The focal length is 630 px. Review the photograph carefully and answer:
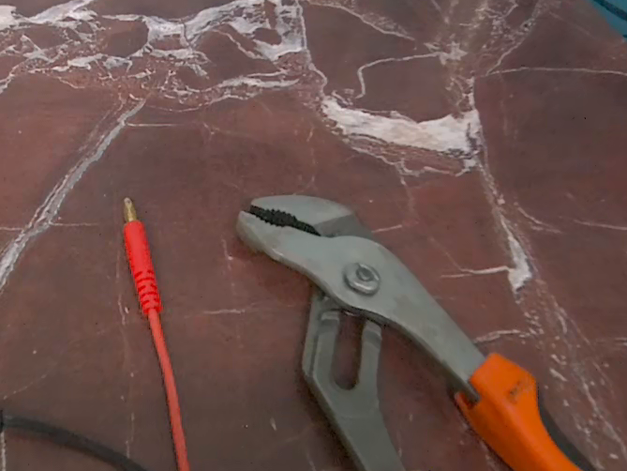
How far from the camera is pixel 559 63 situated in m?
0.344

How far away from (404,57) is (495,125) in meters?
0.051

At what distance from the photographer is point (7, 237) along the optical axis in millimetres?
218

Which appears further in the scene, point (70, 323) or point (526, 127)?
point (526, 127)

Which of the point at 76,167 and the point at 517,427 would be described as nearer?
the point at 517,427

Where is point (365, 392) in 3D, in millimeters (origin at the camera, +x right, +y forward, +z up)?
(12, 209, -43)

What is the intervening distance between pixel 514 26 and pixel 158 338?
0.247 metres

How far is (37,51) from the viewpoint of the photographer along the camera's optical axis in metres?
0.280

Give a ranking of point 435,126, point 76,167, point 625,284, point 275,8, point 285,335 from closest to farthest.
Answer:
point 285,335, point 76,167, point 625,284, point 435,126, point 275,8

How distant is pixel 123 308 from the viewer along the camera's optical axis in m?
0.213

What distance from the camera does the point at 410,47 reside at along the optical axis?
0.333 m

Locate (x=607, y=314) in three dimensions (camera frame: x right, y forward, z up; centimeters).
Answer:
(9.2, 25.9, -2.3)

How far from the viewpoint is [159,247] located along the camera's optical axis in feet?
0.761

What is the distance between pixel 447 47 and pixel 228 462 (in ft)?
0.738

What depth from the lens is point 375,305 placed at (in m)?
0.224

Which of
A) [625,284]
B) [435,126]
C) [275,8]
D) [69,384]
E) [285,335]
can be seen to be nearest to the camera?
[69,384]

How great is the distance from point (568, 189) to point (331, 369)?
0.134 m

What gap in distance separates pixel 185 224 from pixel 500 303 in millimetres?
111

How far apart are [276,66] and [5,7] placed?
5.69 inches

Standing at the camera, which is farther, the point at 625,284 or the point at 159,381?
the point at 625,284

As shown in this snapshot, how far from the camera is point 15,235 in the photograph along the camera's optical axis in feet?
0.718

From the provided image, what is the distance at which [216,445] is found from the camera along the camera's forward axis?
0.196 metres

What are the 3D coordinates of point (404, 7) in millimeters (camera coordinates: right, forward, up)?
(43, 352, 111)
